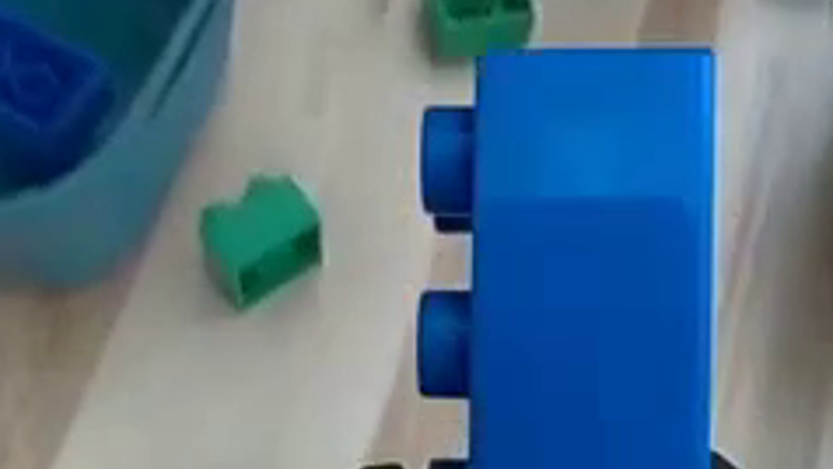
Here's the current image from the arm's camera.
In the picture, does the path from the green block at (260,232) to the blue block at (572,337) go down or up?
=> Down.
In the robot's view, is the green block at (260,232) narrower than 6 cm? (Y/N)
=> Y.
Toward which side of the frame must the green block at (260,232) be moved to get to the blue block at (572,337)? Say left or right.
=> Right.
